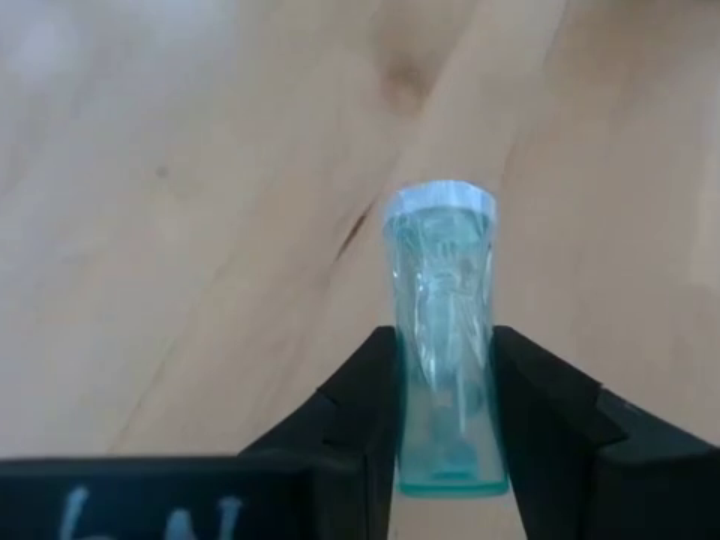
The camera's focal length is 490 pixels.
viewer distance to point (690, 159) = 231 mm
sensor-to-point (659, 158) distance = 231 mm
distance from camera to point (110, 141) = 229 mm
distance from point (110, 141) to point (690, 159) = 280 mm
